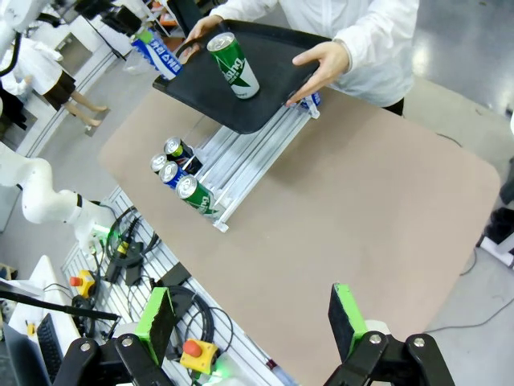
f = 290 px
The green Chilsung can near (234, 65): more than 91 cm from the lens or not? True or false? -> false
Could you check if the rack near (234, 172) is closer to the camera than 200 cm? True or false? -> true
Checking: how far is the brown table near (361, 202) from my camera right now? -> Estimated at 57.8 cm.
